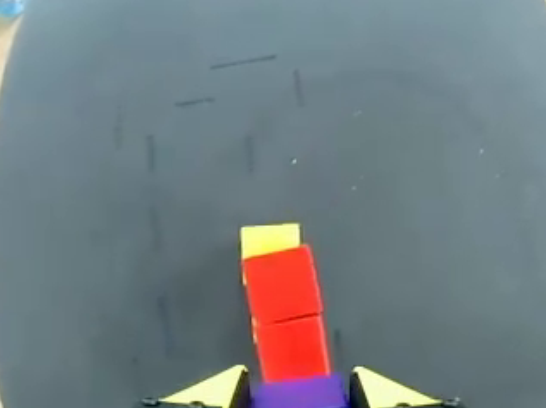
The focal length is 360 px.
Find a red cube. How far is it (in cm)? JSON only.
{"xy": [291, 346], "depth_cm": 15.2}
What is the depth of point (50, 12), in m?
0.307
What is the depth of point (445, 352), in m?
0.268
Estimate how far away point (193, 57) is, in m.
0.296
